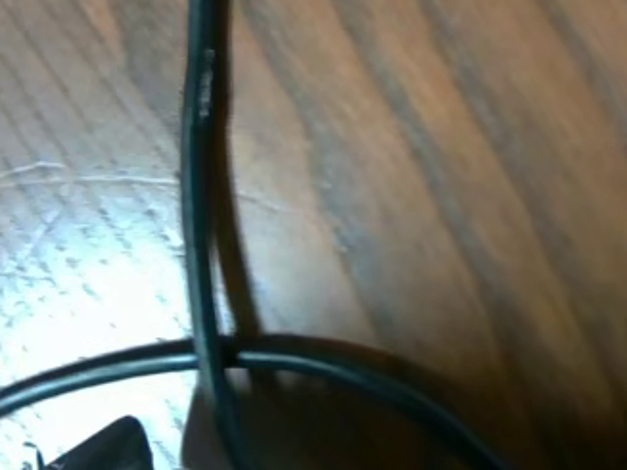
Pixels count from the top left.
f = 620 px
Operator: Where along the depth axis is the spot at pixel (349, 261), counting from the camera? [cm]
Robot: That's 10.2 cm.
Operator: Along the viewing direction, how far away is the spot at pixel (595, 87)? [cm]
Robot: Around 9.3 cm.
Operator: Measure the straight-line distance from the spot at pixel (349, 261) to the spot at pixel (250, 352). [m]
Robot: Somewhere around 0.022 m.
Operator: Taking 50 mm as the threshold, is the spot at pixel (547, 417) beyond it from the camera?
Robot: Yes
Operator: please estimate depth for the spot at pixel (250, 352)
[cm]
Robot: Around 10.4 cm.
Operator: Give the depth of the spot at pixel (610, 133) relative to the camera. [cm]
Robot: Around 9.3 cm.
